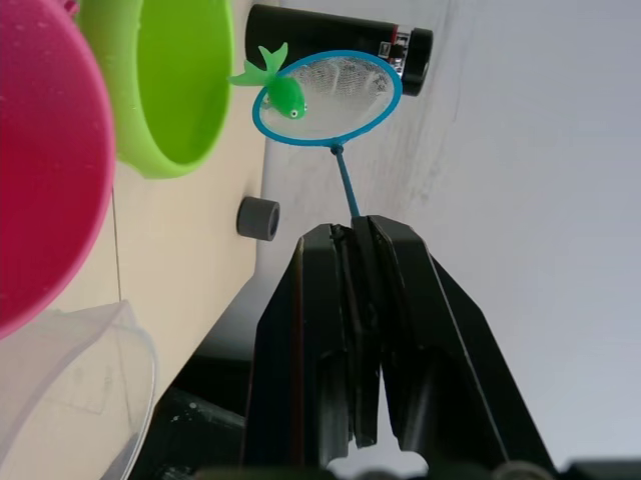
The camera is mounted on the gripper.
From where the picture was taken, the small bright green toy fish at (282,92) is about 21 centimetres away.
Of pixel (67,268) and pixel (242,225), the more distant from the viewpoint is pixel (242,225).
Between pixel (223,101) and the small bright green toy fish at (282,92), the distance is 5 centimetres.
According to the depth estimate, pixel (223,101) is 25 centimetres from the camera.
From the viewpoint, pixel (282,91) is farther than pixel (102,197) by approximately 6 centimetres.
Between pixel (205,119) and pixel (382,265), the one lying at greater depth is pixel (205,119).
